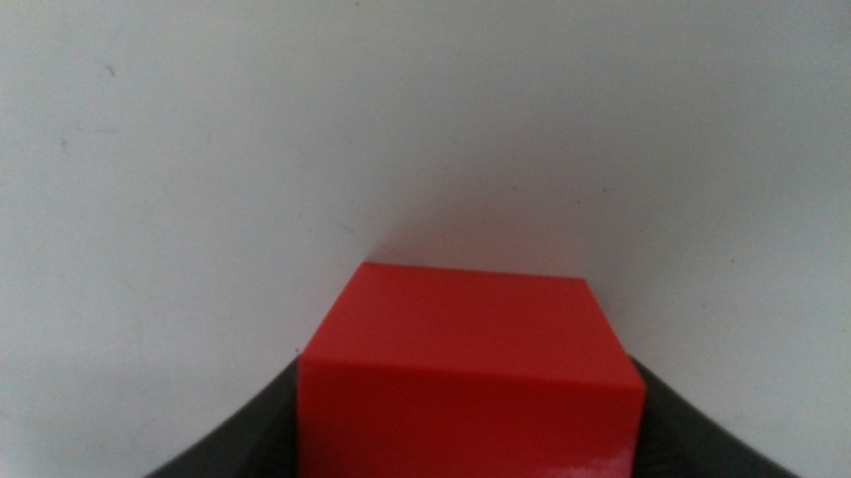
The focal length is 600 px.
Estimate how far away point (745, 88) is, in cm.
11.8
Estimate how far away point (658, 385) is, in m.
0.104
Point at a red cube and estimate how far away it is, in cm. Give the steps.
Location: (471, 380)
Edge pixels: (299, 370), (634, 370)
Size in the image = 634 - 299 = 335 px
Physical size ≈ 5.0 cm
Distance = focal length * physical size / size in the image = 600 * 5.0 / 335 = 9.0 cm
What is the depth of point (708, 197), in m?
0.123
